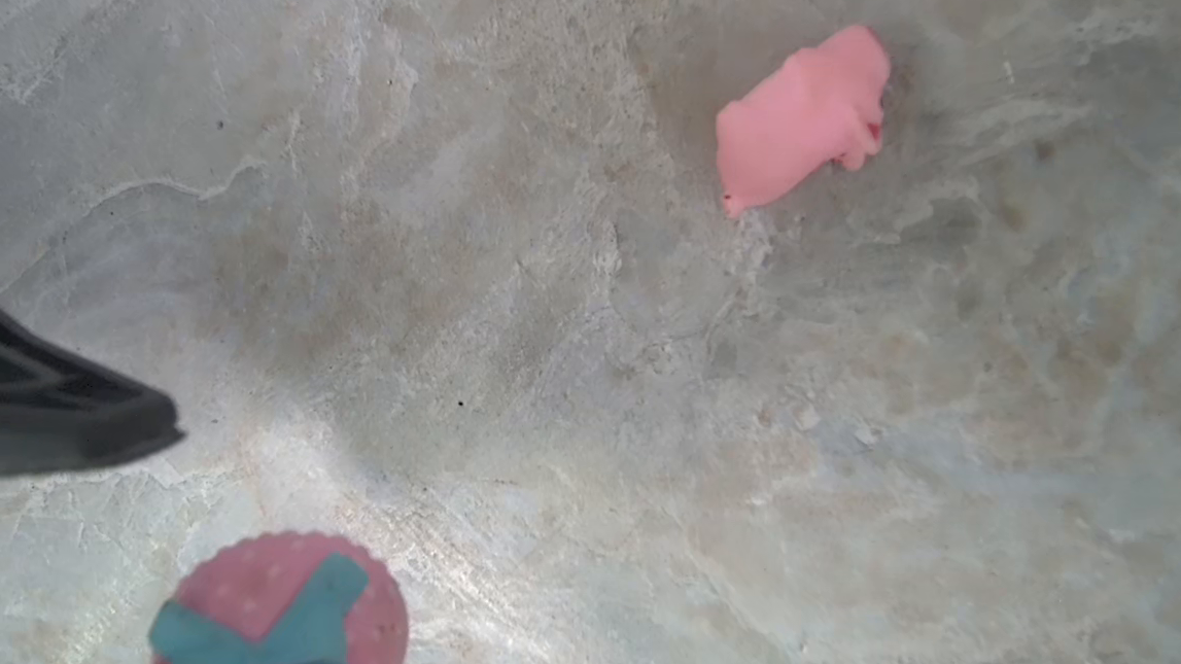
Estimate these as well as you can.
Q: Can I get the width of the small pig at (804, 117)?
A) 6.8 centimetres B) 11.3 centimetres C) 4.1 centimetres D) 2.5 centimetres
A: D
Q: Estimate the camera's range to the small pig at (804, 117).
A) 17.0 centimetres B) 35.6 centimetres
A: A
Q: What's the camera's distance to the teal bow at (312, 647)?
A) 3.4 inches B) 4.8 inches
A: A
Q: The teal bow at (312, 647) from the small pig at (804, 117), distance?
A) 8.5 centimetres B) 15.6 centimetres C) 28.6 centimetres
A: B
